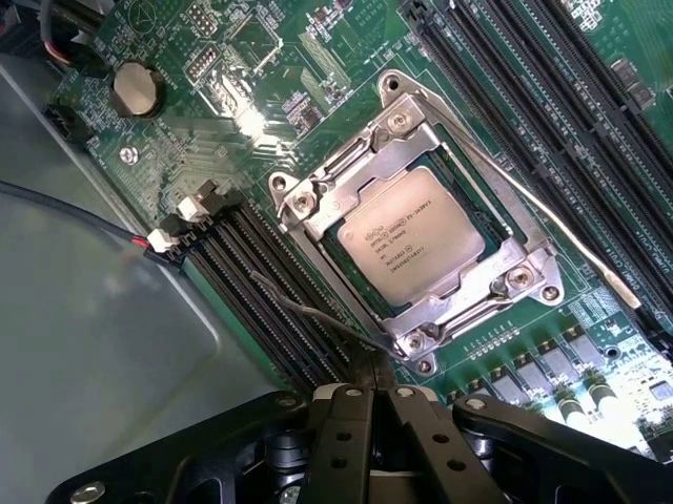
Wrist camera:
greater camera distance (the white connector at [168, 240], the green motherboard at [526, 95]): white connector
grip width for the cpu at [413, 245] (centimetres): 4.3
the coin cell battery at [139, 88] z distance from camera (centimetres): 16.5
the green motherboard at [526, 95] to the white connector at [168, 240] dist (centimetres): 14.1
